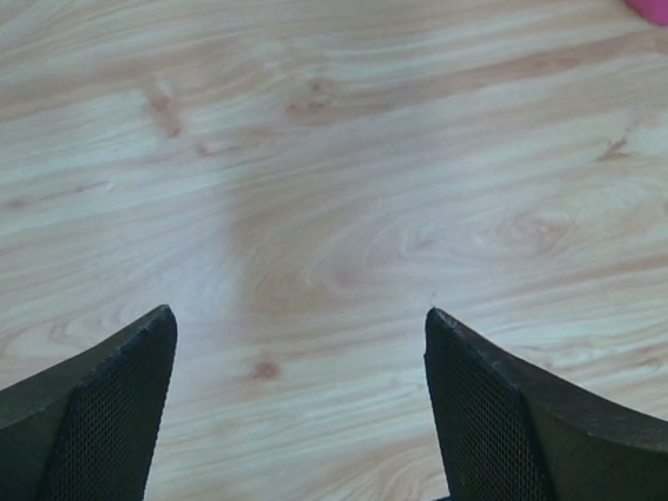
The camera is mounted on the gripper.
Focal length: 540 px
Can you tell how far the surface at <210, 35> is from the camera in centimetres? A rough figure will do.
approximately 31 cm
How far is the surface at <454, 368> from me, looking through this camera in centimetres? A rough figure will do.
approximately 12 cm
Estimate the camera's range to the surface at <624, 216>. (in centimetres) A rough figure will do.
approximately 36 cm
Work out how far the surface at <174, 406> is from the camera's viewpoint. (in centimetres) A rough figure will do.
approximately 33 cm
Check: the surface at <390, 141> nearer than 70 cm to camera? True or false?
true
